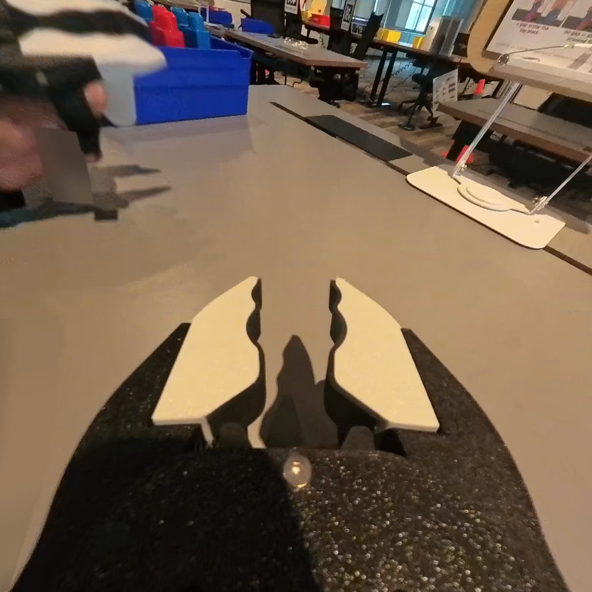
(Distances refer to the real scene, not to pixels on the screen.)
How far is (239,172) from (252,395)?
0.38 meters

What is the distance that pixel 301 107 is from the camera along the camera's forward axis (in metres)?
0.64

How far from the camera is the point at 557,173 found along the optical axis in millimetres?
1314

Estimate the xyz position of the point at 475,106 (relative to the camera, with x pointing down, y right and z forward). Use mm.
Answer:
(-1108, 1049, 1450)

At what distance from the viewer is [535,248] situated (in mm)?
337

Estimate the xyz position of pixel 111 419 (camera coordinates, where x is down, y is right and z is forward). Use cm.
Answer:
(3.0, -4.5, 6.0)

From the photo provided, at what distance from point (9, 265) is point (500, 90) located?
6.66 metres

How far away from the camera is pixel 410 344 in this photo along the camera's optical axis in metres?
0.08

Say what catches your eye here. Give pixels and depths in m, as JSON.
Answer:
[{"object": "blue bin", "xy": [192, 86], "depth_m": 0.444}]

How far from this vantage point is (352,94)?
268.3 cm

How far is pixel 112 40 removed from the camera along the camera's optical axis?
0.19m

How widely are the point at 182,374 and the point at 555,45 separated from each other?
1.886 feet

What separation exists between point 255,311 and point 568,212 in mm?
3571

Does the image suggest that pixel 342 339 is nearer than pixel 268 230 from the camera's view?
Yes

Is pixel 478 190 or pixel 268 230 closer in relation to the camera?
pixel 268 230

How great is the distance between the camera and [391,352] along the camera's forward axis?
0.08 m

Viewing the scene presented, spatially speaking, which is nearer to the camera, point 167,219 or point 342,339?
point 342,339

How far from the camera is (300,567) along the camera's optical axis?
0.04 metres
